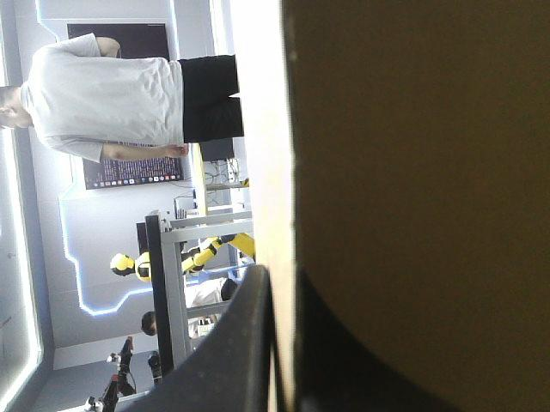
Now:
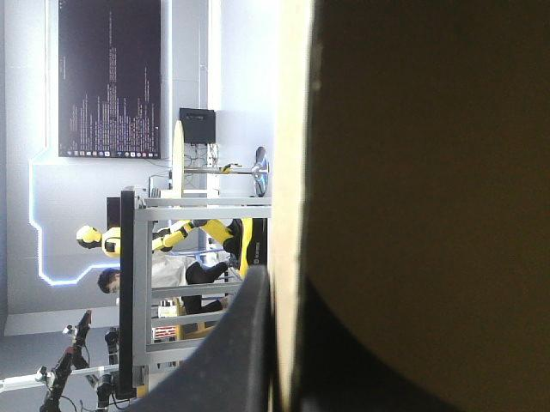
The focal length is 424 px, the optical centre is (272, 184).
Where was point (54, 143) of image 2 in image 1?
[80, 177]
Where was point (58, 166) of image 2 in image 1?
[86, 199]
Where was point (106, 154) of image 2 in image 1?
[131, 181]
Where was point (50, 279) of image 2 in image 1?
[91, 309]
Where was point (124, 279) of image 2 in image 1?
[158, 302]
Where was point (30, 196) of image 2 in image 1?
[63, 231]
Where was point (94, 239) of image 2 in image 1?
[127, 266]
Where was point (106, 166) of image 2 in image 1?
[132, 193]
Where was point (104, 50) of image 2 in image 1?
hidden
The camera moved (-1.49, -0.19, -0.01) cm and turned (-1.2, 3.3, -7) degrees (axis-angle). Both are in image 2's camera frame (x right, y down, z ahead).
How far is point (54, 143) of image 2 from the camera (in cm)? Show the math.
Match in image 1: (80, 177)
Lens distortion: small
With the camera's turn undone = (80, 177) rotated by (1.2, -3.3, 7) degrees = (52, 142)
Disparity in x = 52 - 54 = -2 px, too small to triangulate
Depth by eye ≈ 312.5 cm
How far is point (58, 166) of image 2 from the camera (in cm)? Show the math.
Match in image 1: (86, 199)
Lens distortion: small
With the camera's turn undone = (86, 199) rotated by (1.2, -3.3, 7) degrees = (56, 166)
Disparity in x = 56 - 58 = -2 px, too small to triangulate
Depth by eye ≈ 312.3 cm
